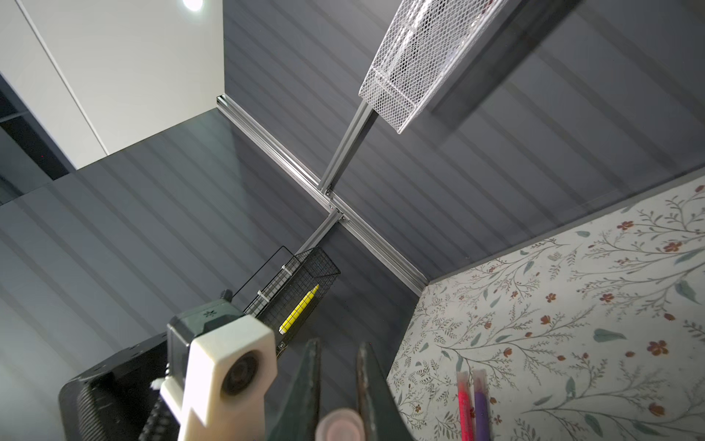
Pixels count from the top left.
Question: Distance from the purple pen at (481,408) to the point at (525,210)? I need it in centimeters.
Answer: They're about 38.0 centimeters apart.

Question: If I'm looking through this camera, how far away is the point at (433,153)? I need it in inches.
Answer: 22.8 inches from the camera.

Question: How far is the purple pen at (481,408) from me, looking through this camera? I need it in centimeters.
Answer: That's 36.0 centimeters.

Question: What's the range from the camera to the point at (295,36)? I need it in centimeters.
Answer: Roughly 60.4 centimeters.

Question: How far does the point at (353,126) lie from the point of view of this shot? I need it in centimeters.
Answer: Roughly 62.3 centimeters.

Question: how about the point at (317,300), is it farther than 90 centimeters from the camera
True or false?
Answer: false

